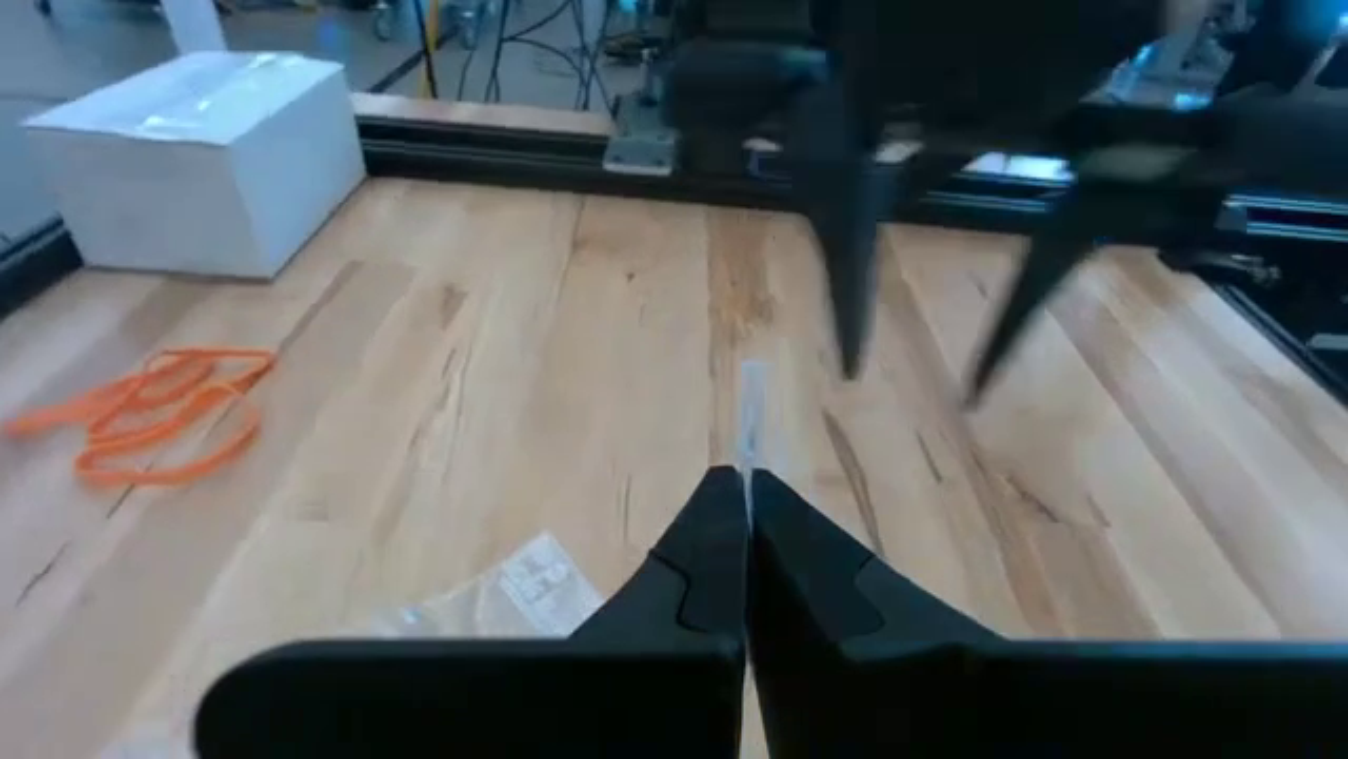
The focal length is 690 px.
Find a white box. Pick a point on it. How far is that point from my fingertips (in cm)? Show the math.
Where the fingertips would meet: at (742, 505), depth ~ 11.0 cm
White box: at (201, 135), depth ~ 34.0 cm
Forward = object depth - fingertip depth = 34.0 - 11.0 = 23.0 cm
Right of the fingertips ~ -25.1 cm
Down from the fingertips ~ -14.5 cm
Distance = sqrt(forward**2 + right**2 + down**2) = sqrt(23.0**2 + (-25.1)**2 + (-14.5)**2) = 37.0 cm
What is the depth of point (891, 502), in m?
0.297
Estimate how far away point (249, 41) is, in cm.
301.3
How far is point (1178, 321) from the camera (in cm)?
44.0
